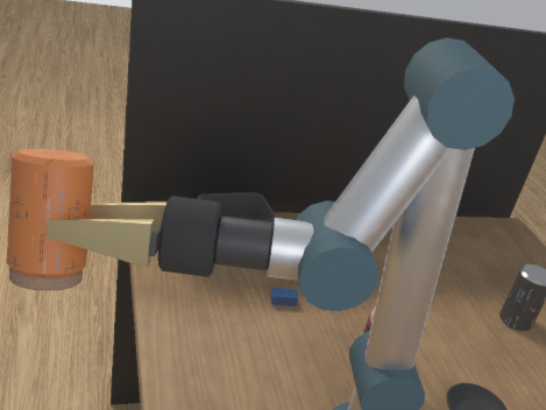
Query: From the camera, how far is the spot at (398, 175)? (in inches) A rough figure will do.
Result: 26
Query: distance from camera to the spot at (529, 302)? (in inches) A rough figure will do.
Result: 47
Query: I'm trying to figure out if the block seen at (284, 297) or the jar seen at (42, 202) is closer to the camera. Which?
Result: jar
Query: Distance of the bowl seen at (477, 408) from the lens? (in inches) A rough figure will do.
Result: 41
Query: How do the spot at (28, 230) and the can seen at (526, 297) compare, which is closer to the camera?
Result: spot at (28, 230)
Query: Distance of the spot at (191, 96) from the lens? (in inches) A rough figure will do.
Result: 52
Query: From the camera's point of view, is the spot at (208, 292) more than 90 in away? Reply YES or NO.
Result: NO
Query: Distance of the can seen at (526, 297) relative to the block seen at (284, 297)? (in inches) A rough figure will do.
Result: 18
